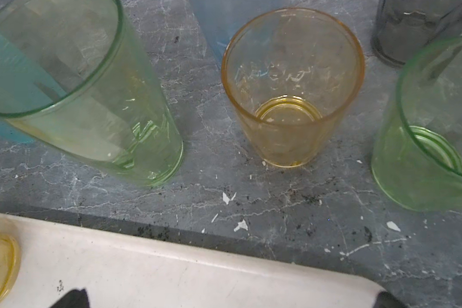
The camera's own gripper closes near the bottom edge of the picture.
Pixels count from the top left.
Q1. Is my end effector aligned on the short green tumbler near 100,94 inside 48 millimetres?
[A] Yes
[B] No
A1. B

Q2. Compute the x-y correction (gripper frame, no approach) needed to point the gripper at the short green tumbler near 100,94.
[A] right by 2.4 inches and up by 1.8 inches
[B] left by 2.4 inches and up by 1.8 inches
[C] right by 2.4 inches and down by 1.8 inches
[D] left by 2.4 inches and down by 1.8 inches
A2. B

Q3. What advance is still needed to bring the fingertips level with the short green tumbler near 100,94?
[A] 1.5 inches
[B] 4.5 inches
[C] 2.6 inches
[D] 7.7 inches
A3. C

